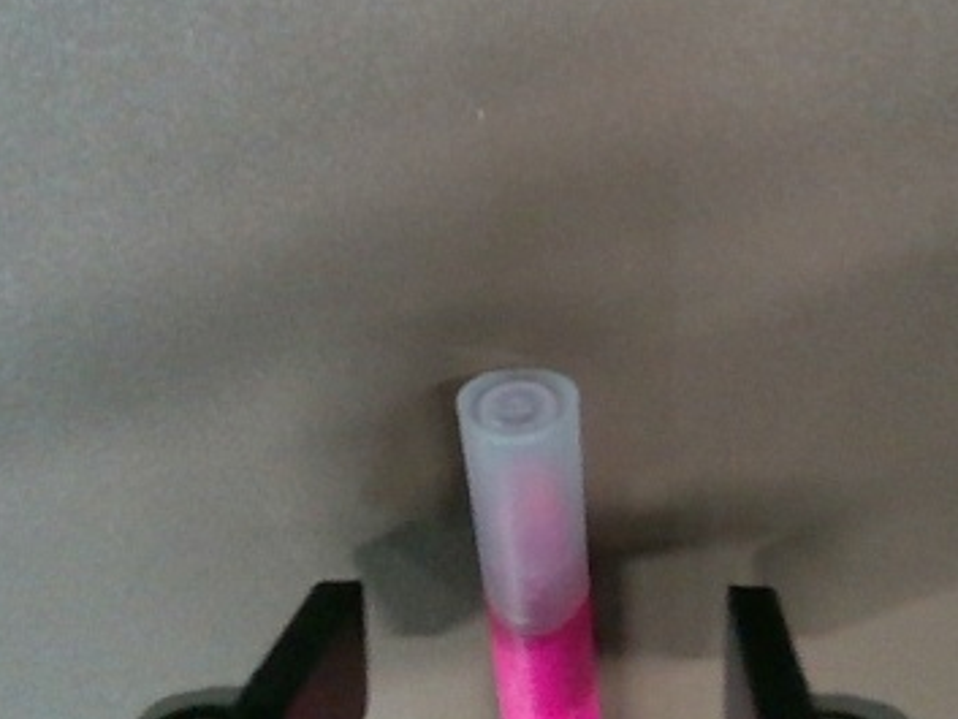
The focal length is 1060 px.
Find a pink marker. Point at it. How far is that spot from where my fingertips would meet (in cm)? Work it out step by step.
Where the fingertips would meet: at (541, 680), depth ≈ 16.4 cm
Pink marker: at (519, 413), depth ≈ 13.7 cm
Forward = object depth - fingertip depth = 13.7 - 16.4 = -2.7 cm
Right of the fingertips ≈ -0.1 cm
Down from the fingertips ≈ -4.5 cm
Distance = sqrt(forward^2 + right^2 + down^2) = sqrt((-2.7)^2 + (-0.1)^2 + (-4.5)^2) = 5.2 cm
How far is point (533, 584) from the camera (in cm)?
14.7
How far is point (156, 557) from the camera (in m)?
0.155
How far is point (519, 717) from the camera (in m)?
0.162
